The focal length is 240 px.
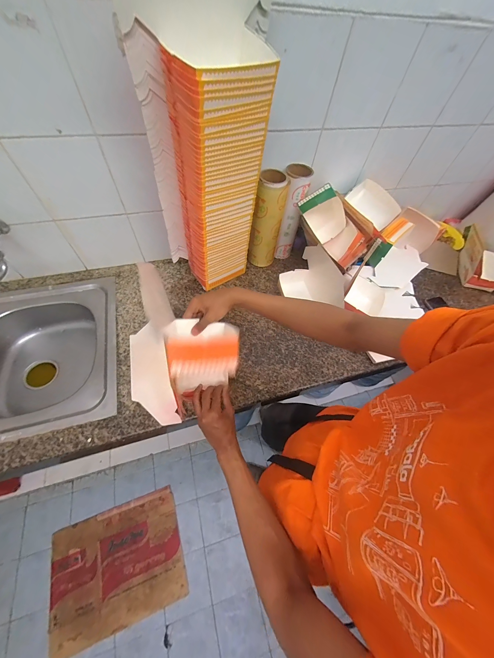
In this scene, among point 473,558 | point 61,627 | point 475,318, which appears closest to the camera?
point 473,558

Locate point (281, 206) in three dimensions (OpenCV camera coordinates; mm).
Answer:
(110, -388, 746)

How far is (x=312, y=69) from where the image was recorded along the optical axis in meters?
0.659

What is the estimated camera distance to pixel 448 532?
188mm

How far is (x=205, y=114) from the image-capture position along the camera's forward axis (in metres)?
0.421

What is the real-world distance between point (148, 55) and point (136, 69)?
0.030 metres

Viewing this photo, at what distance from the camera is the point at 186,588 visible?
42.35 inches

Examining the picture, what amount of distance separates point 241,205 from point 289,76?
1.443 feet

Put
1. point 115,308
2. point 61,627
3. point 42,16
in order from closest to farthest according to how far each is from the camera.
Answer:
point 42,16
point 115,308
point 61,627

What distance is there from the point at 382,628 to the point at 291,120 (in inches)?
50.52

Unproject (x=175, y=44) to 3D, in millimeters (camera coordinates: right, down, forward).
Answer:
(-158, -629, 521)

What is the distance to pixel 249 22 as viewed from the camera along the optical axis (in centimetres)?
43.9

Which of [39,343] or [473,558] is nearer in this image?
[473,558]

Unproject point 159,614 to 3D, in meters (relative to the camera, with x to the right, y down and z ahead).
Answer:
(-0.382, 1.242, 1.027)

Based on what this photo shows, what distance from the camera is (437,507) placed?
0.204 meters

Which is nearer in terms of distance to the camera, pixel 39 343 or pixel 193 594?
pixel 39 343

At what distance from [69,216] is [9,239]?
20.1cm

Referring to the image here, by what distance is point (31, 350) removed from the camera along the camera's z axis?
829 mm

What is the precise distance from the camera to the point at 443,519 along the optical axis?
0.641 ft

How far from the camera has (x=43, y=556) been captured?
1.099 metres

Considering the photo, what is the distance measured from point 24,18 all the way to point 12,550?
1.915m

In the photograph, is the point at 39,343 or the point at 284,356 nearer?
the point at 284,356

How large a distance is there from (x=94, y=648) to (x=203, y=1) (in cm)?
208.8
